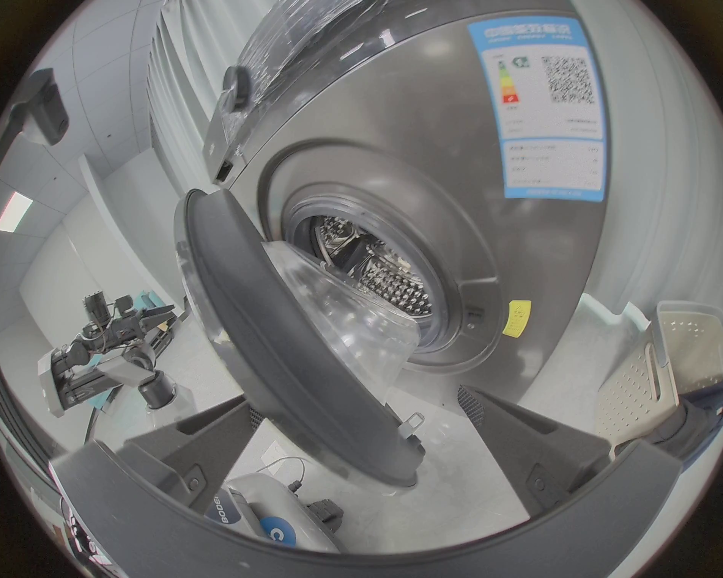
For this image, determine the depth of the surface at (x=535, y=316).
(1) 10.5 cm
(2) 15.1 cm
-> (2)
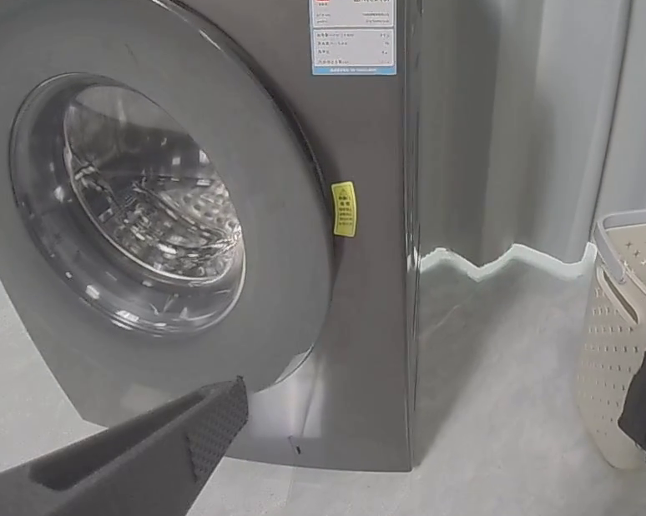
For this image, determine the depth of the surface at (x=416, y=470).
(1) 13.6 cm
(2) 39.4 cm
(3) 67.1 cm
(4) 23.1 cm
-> (3)
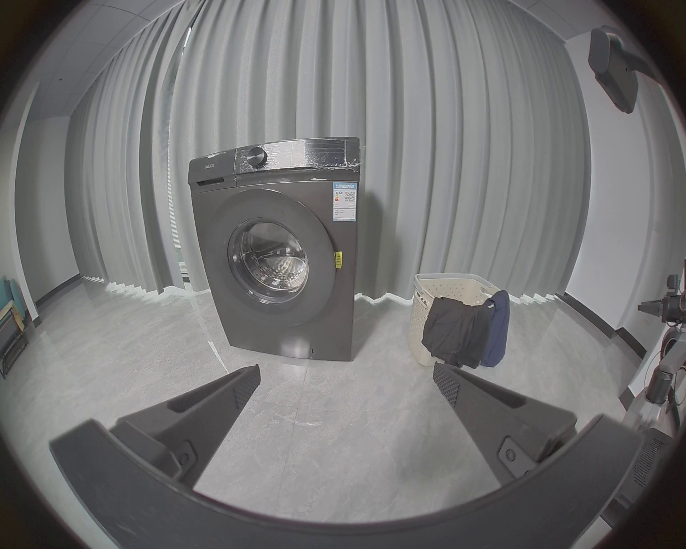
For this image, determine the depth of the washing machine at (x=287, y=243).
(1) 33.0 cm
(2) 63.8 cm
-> (2)
